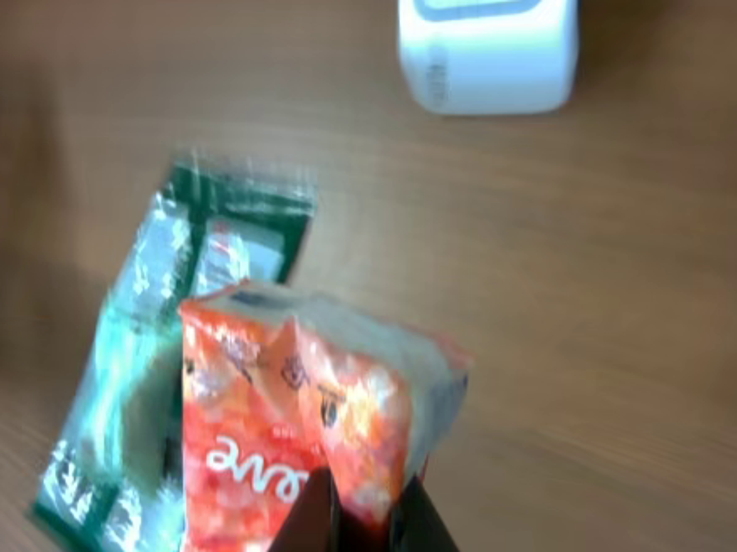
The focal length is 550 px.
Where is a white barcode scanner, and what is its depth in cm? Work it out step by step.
Position in the image: (489, 44)
Edge pixels: (400, 54), (576, 54)
Size in pixels = 576 − 400 = 176 px
Physical size ≈ 9.3 cm
Distance from the camera = focal length × physical size / size in pixels = 550 × 9.3 / 176 = 29.1 cm
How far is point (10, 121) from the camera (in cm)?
52.5
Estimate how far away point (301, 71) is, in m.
0.384
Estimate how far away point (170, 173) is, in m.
0.420
